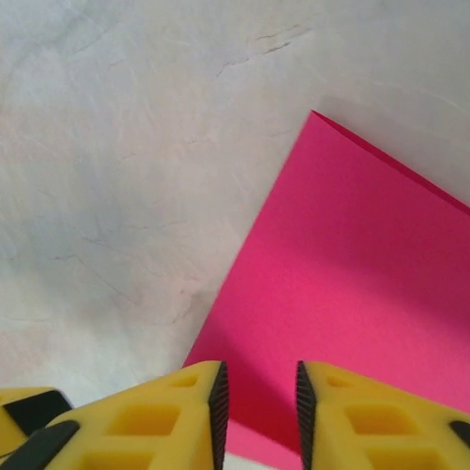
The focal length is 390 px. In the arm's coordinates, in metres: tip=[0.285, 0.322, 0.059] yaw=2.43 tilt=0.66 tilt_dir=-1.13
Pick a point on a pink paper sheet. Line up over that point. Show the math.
Pink paper sheet: at (364, 271)
Going straight down, the gripper lands at: (339, 318)
Gap right in the picture ≈ 0.008 m
Gap up in the picture ≈ 0.019 m
Picture right, in the arm's axes = (cos(yaw), sin(yaw)) = (cos(2.43), sin(2.43)) = (-0.757, 0.653)
Picture up, in the arm's axes = (-sin(yaw), cos(yaw)) = (-0.653, -0.757)
Move = gap right × picture right + gap up × picture up = 0.008 × (-0.757, 0.653) + 0.019 × (-0.653, -0.757) = (-0.018, -0.009) m
Goal = tip + move = (0.285, 0.322) + (-0.018, -0.009) = (0.267, 0.313) m
Length of the move = √((-0.018)² + (-0.009)²) = 0.02012 m
Already lined up (within 0.02 m)? 0.02012 ≥ 0.02, so no
